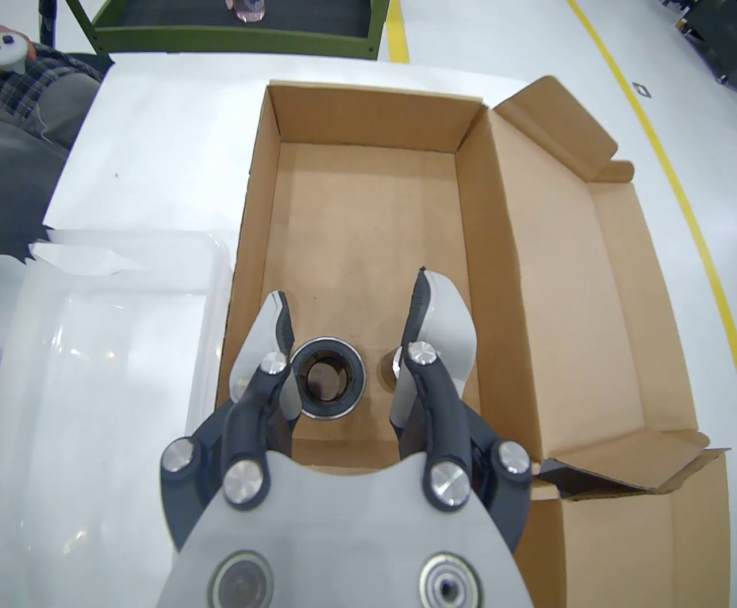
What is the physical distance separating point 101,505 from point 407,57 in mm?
1681

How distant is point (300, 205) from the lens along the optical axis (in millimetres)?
285

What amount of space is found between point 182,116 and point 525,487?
1.434 feet

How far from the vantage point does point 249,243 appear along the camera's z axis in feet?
0.72

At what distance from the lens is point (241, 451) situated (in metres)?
0.06

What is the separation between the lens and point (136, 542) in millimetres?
196

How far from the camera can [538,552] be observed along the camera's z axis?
0.570 feet

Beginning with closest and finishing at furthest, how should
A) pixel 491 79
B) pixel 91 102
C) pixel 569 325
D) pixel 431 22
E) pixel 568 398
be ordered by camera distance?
pixel 568 398
pixel 569 325
pixel 491 79
pixel 91 102
pixel 431 22

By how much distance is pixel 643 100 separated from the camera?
1.38 m

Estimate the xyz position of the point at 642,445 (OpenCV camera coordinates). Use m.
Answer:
(0.238, 0.129, 0.206)

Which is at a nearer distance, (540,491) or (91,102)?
(540,491)

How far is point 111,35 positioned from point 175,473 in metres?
0.92

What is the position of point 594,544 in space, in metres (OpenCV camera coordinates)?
(0.163, 0.174, 0.165)

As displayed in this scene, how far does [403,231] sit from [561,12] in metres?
2.53

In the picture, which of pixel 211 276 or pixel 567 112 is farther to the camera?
pixel 567 112

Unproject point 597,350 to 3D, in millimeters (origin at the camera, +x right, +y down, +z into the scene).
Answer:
(219, 53, 238)

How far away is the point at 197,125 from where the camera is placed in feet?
1.02

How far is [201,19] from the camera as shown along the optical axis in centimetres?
62.3

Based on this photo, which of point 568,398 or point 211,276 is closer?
point 211,276

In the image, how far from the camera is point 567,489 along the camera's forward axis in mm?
166

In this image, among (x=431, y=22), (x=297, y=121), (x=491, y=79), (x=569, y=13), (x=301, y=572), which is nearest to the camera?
(x=301, y=572)

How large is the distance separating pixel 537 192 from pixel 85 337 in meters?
0.44

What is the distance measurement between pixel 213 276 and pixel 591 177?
1.475 ft
